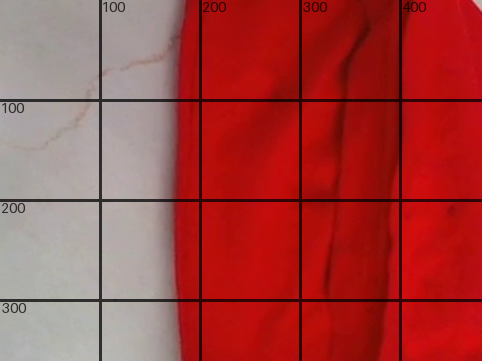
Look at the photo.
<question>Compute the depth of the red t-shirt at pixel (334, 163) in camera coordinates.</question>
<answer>Approximately 22.5 cm.</answer>
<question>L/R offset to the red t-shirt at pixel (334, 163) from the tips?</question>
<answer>5.4 cm to the right.</answer>
